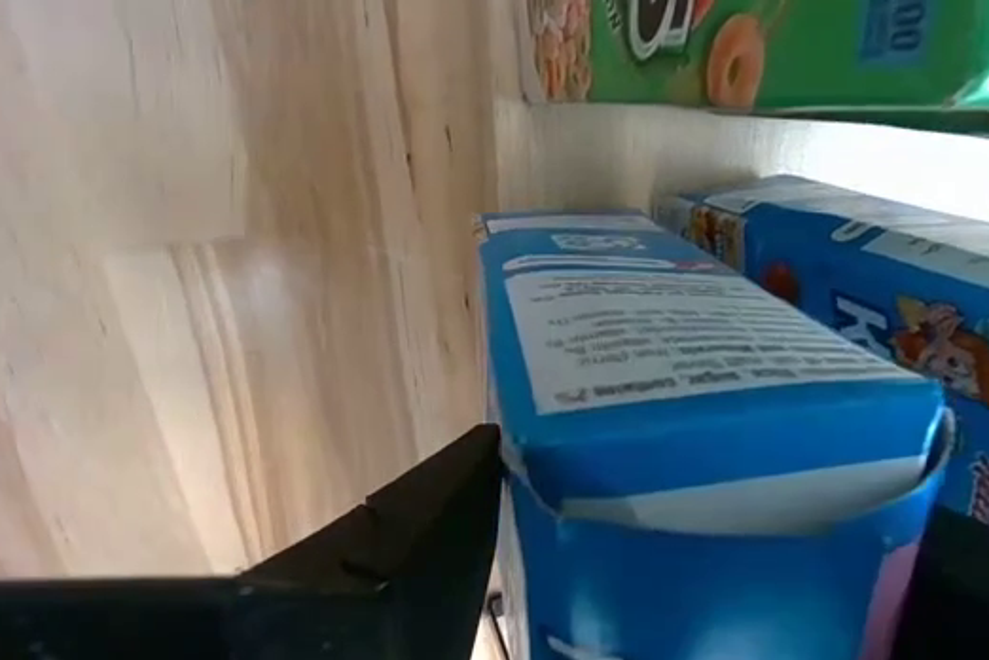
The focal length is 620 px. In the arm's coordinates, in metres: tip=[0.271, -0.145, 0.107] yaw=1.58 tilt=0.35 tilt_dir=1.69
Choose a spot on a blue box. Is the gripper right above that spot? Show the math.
Blue box: at (717, 437)
Going straight down, the gripper lands at: (486, 297)
Error right in the picture ≈ -0.012 m, ignoring height (the point only appears right of the landing spot because of the viewpoint)
Error up in the picture ≈ 0.025 m, ignoring height (the point only appears below the landing spot because of the viewpoint)
Picture right, in the arm's axes = (cos(yaw), sin(yaw)) = (cos(1.58), sin(1.58)) = (-0.009, 1.000)
Picture up, in the arm's axes = (-sin(yaw), cos(yaw)) = (-1.000, -0.009)
Move = error right × picture right + error up × picture up = -0.012 × (-0.009, 1.000) + 0.025 × (-1.000, -0.009) = (-0.025, -0.012) m
Goal = tip + move = (0.271, -0.145) + (-0.025, -0.012) = (0.246, -0.157) m
Length of the move = √((-0.025)² + (-0.012)²) = 0.028 m
Lined up (within 0.02 m)? 0.028 ≥ 0.02, so no
